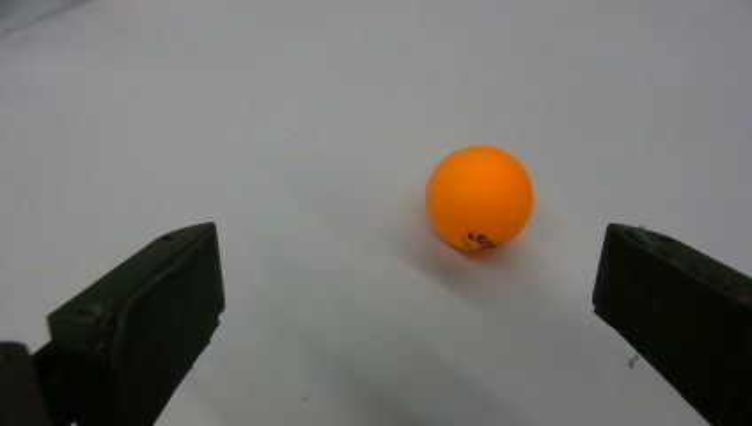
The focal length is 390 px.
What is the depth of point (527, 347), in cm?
13.8
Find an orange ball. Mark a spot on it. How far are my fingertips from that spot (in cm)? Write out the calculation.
Where the fingertips would meet: at (405, 235), depth ≈ 11.2 cm
Orange ball: at (479, 190), depth ≈ 13.0 cm
Forward = object depth − fingertip depth = 13.0 − 11.2 = 1.8 cm
Right of the fingertips ≈ 2.6 cm
Down from the fingertips ≈ -1.4 cm
Distance = √(forward² + right² + down²) = √(1.8² + 2.6² + (-1.4)²) = 3.5 cm
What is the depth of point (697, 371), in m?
0.068
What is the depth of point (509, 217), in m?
0.132
